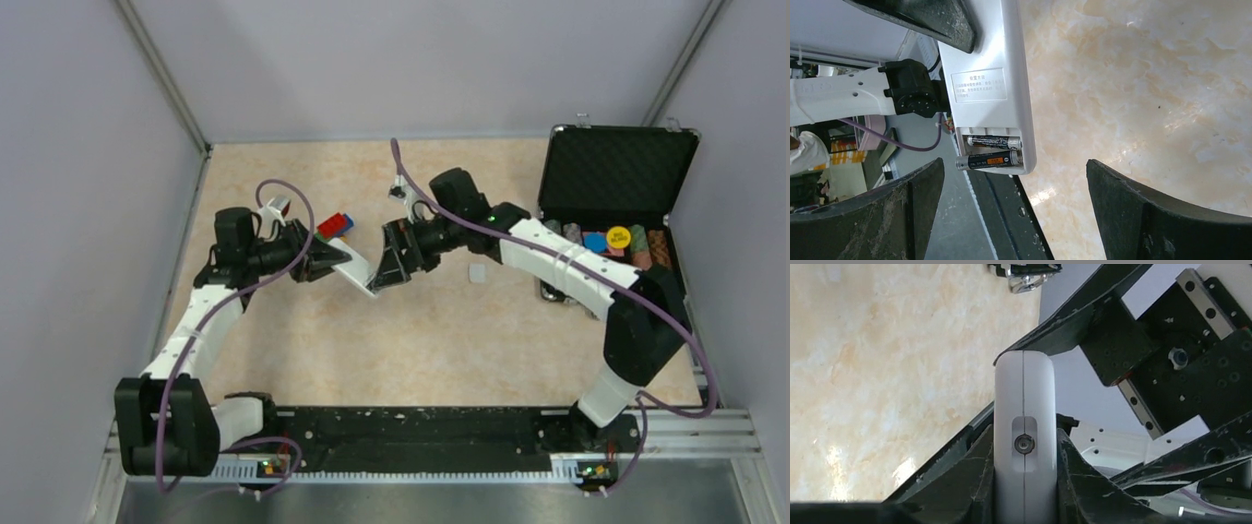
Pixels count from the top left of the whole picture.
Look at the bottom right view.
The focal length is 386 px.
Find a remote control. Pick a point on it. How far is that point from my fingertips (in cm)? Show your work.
Where the fingertips would meet: pixel (1025, 436), depth: about 14.9 cm
Remote control: pixel (1026, 396), depth: about 10.2 cm
Ahead = object depth - fingertip depth = 10.2 - 14.9 = -4.7 cm
Right of the fingertips: about 0.0 cm
Down from the fingertips: about -1.7 cm
Total distance = sqrt(ahead^2 + right^2 + down^2) = sqrt((-4.7)^2 + 0.0^2 + (-1.7)^2) = 5.0 cm
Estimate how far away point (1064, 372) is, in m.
0.94
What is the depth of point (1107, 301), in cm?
23.9
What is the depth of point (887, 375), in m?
0.38
